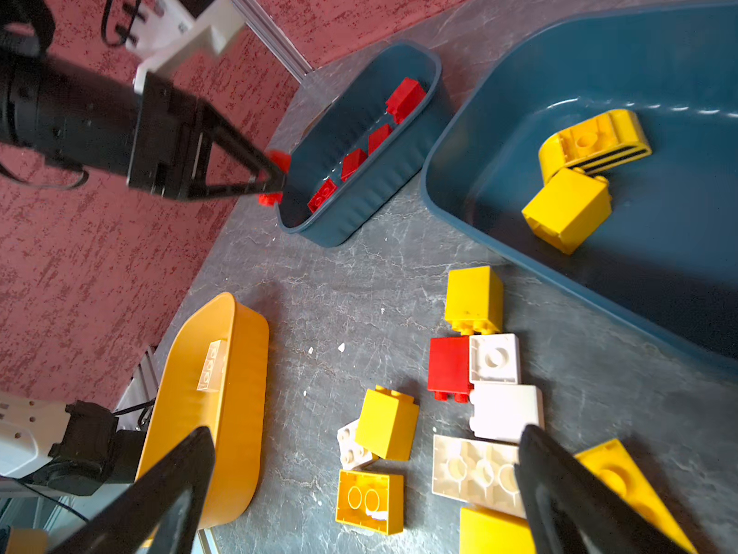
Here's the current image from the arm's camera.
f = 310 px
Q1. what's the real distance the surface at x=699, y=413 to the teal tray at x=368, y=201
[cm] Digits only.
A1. 29

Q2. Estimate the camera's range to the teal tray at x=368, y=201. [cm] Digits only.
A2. 35

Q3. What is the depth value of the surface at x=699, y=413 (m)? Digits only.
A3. 0.16

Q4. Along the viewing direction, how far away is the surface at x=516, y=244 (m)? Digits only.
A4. 0.25

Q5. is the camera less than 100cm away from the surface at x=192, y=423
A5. Yes

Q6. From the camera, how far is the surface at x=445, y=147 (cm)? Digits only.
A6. 26

